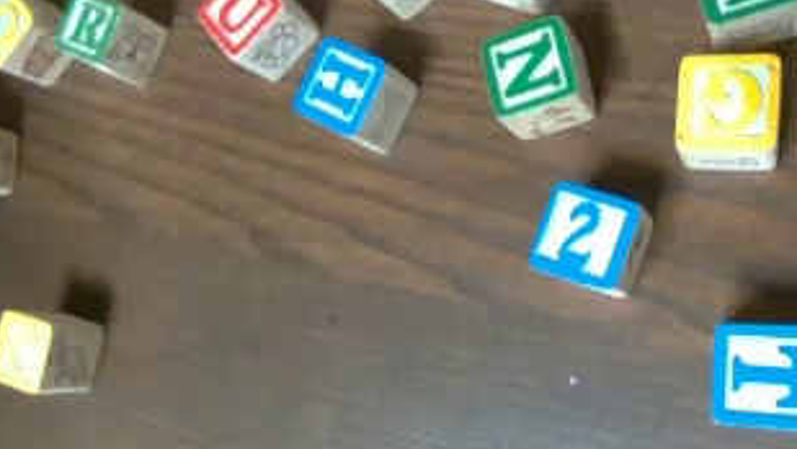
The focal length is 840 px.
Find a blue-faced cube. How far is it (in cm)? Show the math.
Location: (769, 375)
Edge pixels: (766, 321), (766, 429)
Size in the image = 429 - 321 = 108 px
Physical size ≈ 3.2 cm
Depth = focal length * physical size / size in the image = 840 * 3.2 / 108 = 24.9 cm
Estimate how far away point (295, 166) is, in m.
0.346
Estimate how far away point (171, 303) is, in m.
0.361
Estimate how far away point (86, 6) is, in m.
0.356
